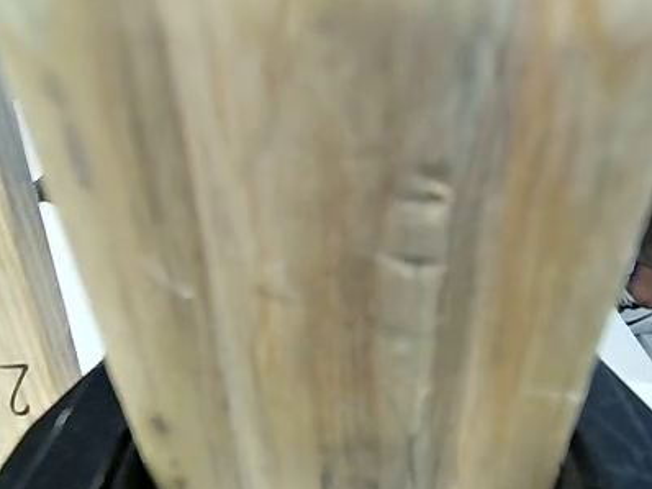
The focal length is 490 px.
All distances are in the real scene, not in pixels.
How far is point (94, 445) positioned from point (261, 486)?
21mm

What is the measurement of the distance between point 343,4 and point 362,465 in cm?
4.9

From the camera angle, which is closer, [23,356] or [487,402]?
[487,402]

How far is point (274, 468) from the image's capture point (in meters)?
0.060

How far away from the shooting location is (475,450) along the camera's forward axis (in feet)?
0.188

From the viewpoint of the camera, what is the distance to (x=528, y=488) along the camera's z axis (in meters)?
0.059

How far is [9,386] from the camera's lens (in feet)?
0.652

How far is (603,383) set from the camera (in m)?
0.069

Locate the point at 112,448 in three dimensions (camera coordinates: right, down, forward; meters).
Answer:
(-0.026, 0.025, 0.063)

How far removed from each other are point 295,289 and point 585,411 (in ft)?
0.143

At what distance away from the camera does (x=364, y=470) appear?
58mm

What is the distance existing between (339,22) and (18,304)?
0.585 ft

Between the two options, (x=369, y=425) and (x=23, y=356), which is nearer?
(x=369, y=425)

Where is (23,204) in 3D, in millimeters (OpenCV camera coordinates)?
(-95, -13, 166)

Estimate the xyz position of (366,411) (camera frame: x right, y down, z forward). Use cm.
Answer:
(0.5, 1.8, 5.5)

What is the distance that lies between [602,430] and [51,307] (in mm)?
182

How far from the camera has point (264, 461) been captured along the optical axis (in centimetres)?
5.9

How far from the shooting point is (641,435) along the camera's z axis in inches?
2.40

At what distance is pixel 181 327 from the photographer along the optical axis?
0.178 feet

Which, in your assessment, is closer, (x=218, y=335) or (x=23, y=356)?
(x=218, y=335)
